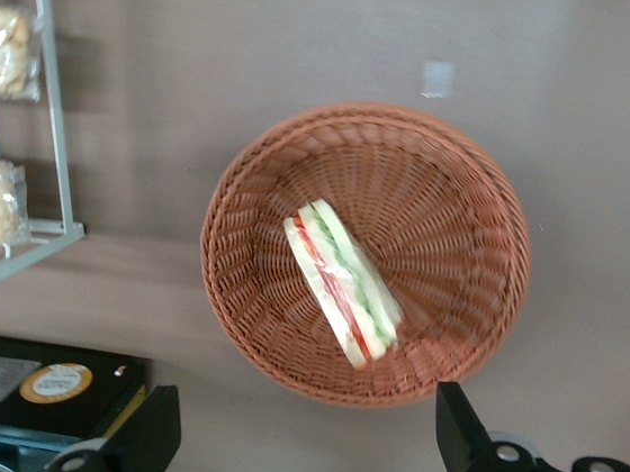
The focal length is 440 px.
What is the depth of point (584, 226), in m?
0.427
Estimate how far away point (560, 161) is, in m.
0.410
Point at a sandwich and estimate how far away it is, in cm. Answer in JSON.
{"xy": [341, 297], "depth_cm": 35.8}
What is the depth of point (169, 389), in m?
0.137
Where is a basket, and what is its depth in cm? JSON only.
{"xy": [458, 211], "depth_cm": 41.7}
